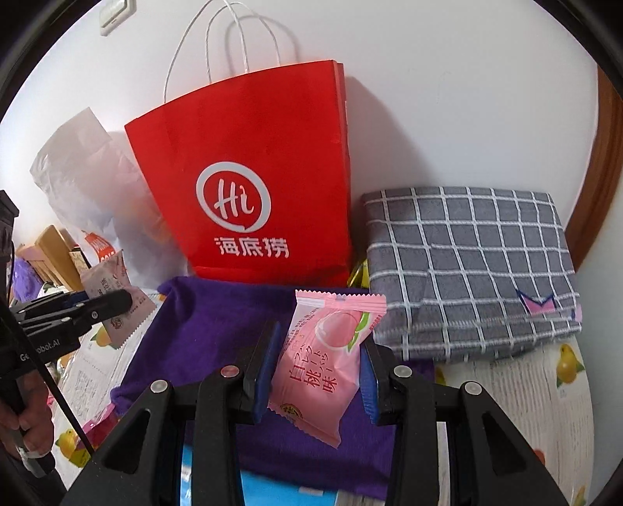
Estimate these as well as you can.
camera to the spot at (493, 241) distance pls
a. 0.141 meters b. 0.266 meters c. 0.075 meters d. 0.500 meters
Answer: b
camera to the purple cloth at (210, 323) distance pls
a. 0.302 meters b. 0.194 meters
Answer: a
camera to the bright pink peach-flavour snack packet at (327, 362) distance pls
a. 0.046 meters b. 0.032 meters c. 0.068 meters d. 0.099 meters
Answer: d
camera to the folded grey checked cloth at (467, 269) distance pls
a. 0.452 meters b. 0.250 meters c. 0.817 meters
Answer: b
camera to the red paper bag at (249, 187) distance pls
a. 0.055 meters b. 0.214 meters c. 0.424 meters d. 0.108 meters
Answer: b
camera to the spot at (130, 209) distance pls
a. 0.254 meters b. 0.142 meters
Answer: a
